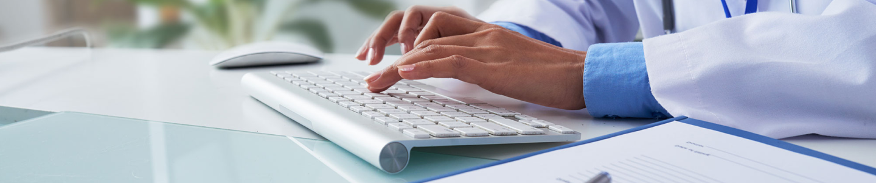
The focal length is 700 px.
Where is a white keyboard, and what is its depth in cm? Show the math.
Location: (393, 116)
Opposite edges: (244, 87), (580, 137)
Span in the image = √((580 - 244)² + (137 - 87)²) = 340 px
Real span ≈ 22.2 cm
Distance = focal length × real span / span in the image = 700 × 22.2 / 340 = 45.7 cm
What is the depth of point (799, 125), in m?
0.441
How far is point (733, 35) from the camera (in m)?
0.480
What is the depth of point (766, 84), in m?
0.452
